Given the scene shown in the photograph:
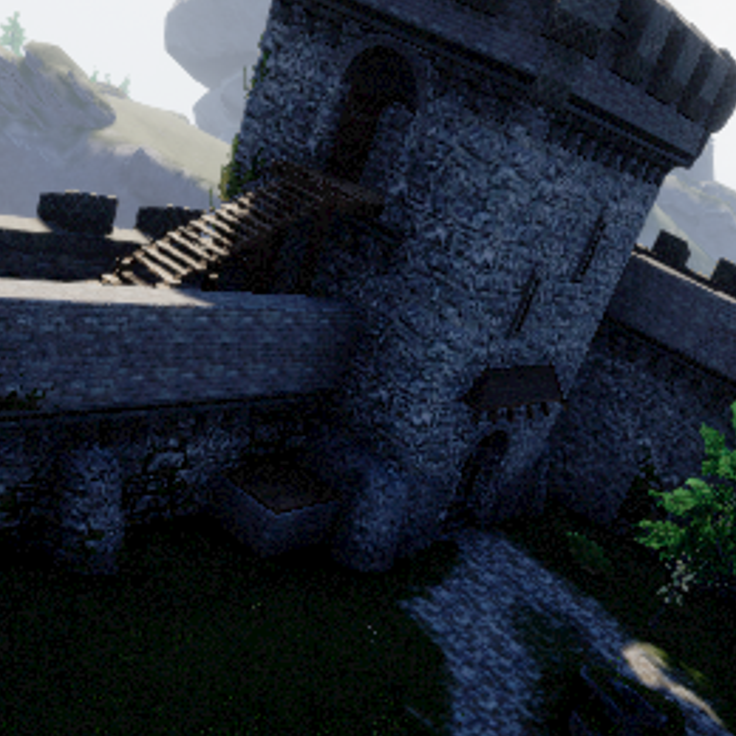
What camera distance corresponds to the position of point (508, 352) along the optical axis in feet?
95.7

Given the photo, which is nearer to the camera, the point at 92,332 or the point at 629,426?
the point at 92,332

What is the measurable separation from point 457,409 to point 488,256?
16.4 ft

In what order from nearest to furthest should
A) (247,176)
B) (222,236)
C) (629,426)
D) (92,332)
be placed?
(92,332), (222,236), (247,176), (629,426)

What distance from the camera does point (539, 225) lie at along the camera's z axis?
2700 cm

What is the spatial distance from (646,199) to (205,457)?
56.5 feet

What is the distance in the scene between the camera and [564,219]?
1103 inches

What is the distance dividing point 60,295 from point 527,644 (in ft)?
51.7

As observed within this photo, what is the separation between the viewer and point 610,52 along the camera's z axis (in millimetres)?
24743

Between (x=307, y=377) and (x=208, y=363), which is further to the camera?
(x=307, y=377)

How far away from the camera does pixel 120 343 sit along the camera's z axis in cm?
2167

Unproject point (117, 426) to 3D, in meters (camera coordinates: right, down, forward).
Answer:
(-5.94, 1.57, 22.84)

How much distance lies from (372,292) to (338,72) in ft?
20.2

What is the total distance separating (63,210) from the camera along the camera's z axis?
24.8 metres

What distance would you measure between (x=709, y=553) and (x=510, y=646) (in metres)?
7.11

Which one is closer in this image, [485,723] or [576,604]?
[485,723]

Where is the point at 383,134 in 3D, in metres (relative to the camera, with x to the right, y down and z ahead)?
(0.75, -7.58, 33.14)

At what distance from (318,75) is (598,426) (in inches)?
717

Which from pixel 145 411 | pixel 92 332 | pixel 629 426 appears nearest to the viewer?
pixel 92 332

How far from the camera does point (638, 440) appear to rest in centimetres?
3729

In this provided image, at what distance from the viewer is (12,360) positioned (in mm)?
19812

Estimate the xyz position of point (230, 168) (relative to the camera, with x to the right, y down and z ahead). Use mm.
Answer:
(-4111, -5942, 31124)

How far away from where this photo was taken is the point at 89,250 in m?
25.2
